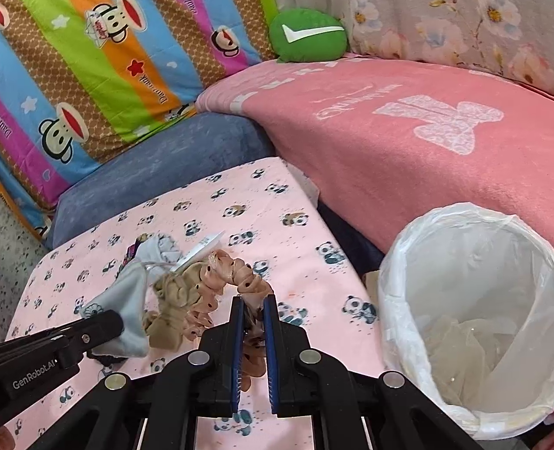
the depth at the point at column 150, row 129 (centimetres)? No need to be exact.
Its depth is about 95 centimetres.

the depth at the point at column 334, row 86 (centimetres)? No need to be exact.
The depth is 66 centimetres.

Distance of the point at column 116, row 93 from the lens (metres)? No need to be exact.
It's roughly 0.77 metres from the lens.

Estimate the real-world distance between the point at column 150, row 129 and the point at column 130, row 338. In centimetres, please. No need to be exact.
That's roughly 98 centimetres.

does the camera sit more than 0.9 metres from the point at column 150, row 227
nope

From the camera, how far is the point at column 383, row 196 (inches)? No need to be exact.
Around 18 inches.

